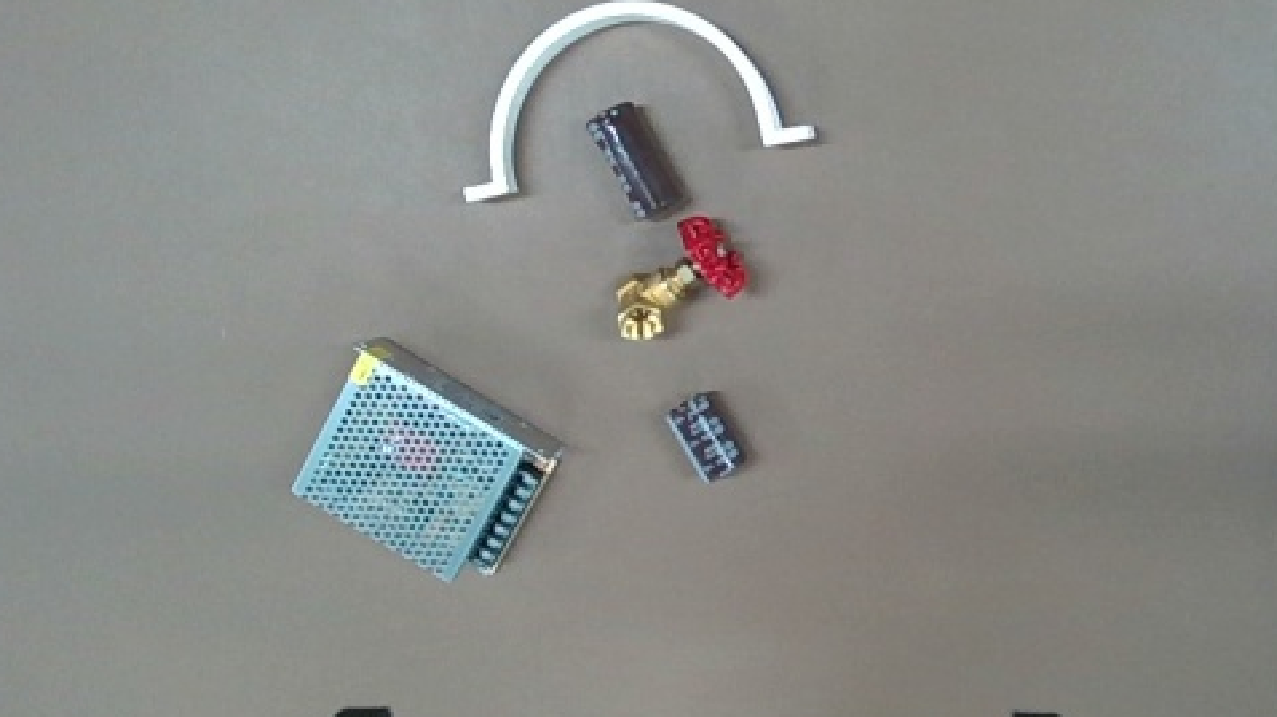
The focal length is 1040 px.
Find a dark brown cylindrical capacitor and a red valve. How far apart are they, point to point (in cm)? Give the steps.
Dark brown cylindrical capacitor: at (630, 145), depth ≈ 57.2 cm
Red valve: at (713, 258), depth ≈ 56.6 cm
Offset across the image ≈ 7.8 cm
Depth offset = 57.2 − 56.6 = 0.6 cm
Total distance = √(offset across the image² + depth offset²) = √(7.8² + 0.6²) = 7.8 cm
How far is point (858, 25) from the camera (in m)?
0.579
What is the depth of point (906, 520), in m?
0.629
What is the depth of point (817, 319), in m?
0.611
